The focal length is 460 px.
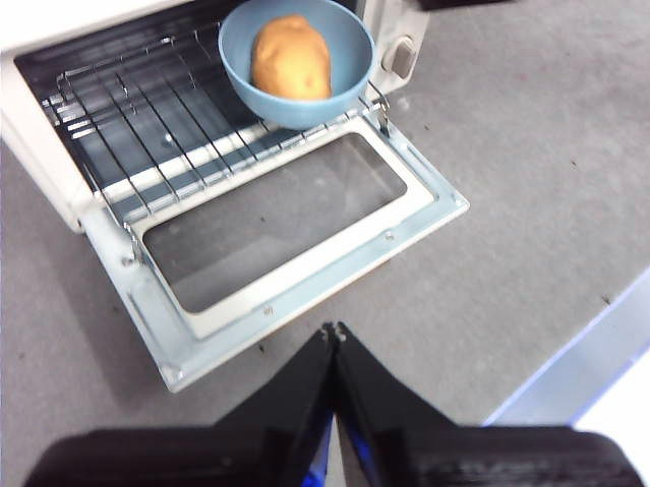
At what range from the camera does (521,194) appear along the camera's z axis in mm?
477

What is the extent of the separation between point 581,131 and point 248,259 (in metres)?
0.41

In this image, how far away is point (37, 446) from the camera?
33.3 centimetres

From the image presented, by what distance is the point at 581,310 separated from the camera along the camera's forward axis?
0.42m

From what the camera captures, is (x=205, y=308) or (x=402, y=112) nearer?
(x=205, y=308)

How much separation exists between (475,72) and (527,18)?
0.472 feet

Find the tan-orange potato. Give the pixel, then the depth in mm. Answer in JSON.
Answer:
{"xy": [292, 57], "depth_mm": 350}

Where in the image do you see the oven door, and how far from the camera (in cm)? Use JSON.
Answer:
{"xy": [286, 229], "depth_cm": 43.6}

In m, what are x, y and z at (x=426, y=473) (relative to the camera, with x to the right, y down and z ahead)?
(0.011, 0.025, 0.051)

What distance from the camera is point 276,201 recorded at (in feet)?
1.48

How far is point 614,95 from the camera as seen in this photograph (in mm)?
563

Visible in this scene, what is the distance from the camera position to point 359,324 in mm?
397

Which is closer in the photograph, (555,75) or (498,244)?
(498,244)

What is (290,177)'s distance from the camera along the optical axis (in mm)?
465

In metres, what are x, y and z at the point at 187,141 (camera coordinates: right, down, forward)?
(-0.132, -0.098, 0.447)

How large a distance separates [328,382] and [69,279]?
1.184 feet

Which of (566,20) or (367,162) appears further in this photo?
(566,20)

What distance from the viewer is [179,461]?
53mm

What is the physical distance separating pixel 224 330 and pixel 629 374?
347 millimetres
